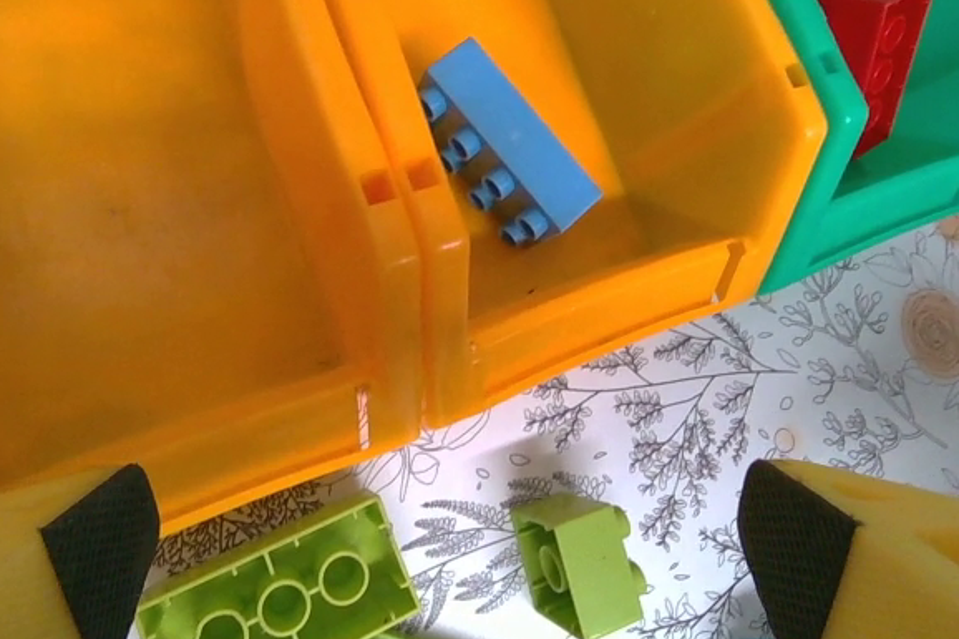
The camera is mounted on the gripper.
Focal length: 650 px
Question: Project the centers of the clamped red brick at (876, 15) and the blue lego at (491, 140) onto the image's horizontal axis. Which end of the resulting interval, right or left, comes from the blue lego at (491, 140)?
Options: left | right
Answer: left

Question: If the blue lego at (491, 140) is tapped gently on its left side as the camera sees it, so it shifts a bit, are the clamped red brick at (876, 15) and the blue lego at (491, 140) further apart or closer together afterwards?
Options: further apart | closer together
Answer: closer together

